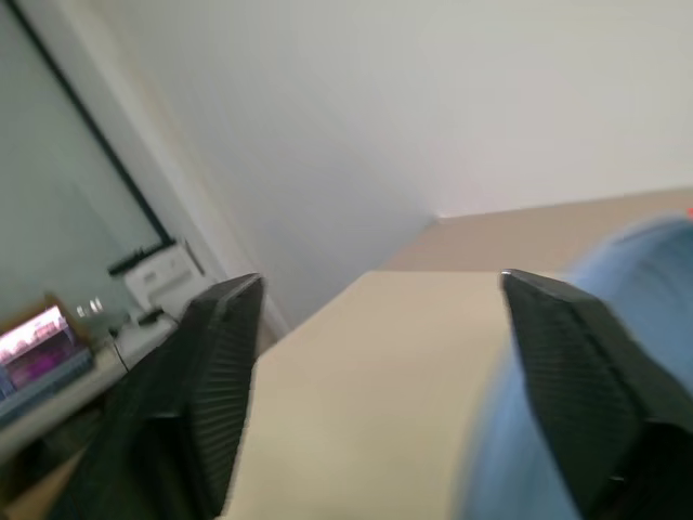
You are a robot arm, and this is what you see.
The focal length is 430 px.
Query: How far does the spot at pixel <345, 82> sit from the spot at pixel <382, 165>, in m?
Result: roughly 0.168 metres
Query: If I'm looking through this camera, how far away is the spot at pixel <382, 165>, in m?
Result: Approximately 0.845 metres.
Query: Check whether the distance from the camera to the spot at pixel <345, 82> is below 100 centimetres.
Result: yep
